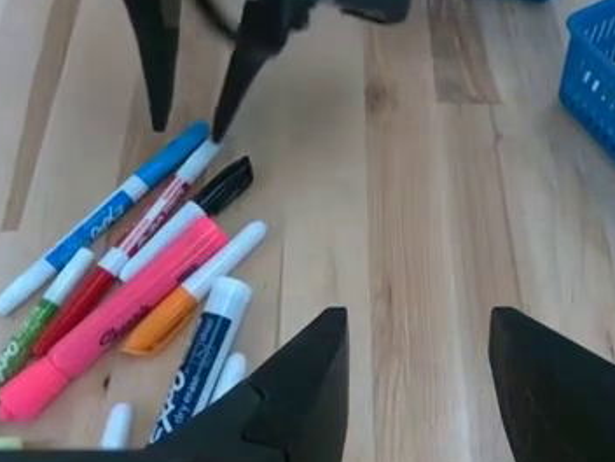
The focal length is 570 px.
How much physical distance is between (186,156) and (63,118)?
0.248 feet

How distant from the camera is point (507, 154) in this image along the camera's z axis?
0.317 metres

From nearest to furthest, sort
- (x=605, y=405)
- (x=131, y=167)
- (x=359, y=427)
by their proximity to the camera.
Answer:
(x=605, y=405)
(x=359, y=427)
(x=131, y=167)

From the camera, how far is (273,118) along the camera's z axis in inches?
12.95

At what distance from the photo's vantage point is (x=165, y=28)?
27.1 cm

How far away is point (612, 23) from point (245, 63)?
212 millimetres

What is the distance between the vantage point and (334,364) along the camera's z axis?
8.2 centimetres

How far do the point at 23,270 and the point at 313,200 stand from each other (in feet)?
0.479

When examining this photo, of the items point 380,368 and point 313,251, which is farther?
point 313,251

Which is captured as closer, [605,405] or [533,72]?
[605,405]

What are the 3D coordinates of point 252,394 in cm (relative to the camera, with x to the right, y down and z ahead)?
(-0.7, 2.0, 7.2)

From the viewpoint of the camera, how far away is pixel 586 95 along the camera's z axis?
1.000 feet

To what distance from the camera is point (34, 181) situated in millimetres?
312

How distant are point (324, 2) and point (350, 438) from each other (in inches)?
7.79

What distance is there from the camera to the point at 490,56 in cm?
35.0

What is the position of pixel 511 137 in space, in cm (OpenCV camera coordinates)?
(12.0, -5.5, 32.3)

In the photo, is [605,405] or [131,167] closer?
[605,405]

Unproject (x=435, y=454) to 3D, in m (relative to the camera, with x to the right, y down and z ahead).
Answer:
(0.057, 0.099, 0.248)

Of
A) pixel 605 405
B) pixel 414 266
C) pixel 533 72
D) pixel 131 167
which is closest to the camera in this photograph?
pixel 605 405

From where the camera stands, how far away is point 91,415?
25.9 cm

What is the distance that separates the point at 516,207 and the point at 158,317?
0.632 ft

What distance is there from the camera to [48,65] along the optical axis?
34.6 centimetres
